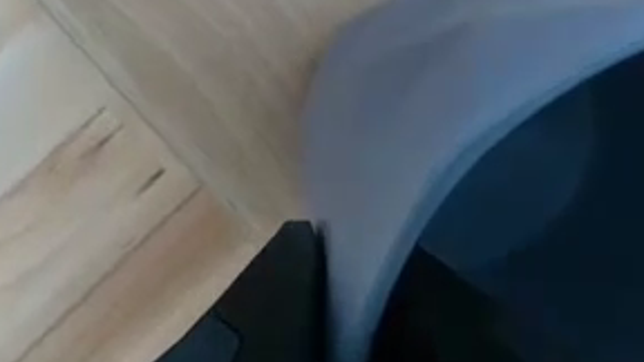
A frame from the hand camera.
How far from the camera would you say the spot at x=466, y=126 is, in centimetres?
7.9 centimetres
How far from the camera would you say the spot at x=68, y=253 is, in centimetres?
29.8 centimetres
How far from the camera would you say the spot at x=162, y=137 is, in centimetres?
16.2 centimetres
How far from the camera would you say the spot at x=166, y=193 is, in centimetres?
31.0 centimetres
How far from the camera would you say the spot at x=336, y=336 is, in centimetres?
8.4 centimetres
